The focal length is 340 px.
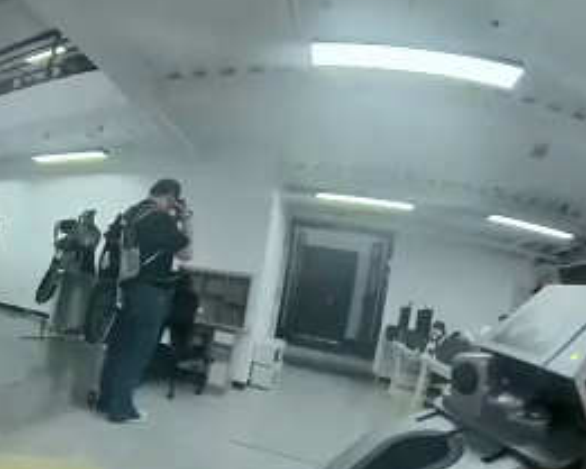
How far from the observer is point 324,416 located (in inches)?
131.71

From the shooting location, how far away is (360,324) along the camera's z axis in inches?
249.10

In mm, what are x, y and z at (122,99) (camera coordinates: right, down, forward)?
(-1515, -1364, 2958)

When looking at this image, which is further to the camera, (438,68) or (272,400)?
(272,400)

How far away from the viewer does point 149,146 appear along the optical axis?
4289 millimetres

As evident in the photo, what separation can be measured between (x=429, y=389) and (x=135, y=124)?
5303 mm

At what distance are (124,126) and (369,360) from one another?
18.128ft

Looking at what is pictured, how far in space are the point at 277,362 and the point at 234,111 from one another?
117.94 inches

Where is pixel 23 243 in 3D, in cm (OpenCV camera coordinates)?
(-400.8, -6.1, 411.0)

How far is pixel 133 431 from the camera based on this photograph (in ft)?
6.196

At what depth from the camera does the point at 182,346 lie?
313.7cm

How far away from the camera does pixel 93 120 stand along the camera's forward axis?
3.288 metres

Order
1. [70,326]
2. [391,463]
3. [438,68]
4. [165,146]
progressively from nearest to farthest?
[391,463] → [438,68] → [70,326] → [165,146]

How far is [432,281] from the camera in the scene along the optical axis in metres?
5.922

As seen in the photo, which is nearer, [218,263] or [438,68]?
[438,68]

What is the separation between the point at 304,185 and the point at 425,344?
259.7 cm

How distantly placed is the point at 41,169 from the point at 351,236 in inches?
215.15

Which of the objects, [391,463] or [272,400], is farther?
[272,400]

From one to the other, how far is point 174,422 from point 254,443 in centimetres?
66.4

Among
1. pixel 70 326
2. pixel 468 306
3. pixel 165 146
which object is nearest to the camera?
pixel 70 326

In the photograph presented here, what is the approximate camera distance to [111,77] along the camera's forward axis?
7.939ft

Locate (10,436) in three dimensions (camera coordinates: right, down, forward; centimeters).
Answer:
(-161.6, 115.7, 127.1)

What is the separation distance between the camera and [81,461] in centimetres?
132.2
